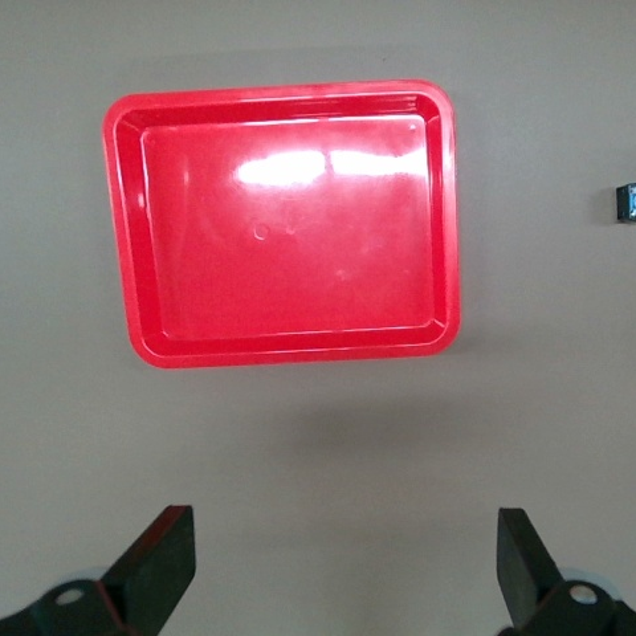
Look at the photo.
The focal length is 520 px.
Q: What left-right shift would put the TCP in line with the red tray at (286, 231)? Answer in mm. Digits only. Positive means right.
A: -85
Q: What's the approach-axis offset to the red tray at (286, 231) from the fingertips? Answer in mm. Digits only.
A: 368
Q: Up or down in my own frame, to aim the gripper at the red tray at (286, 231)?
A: up
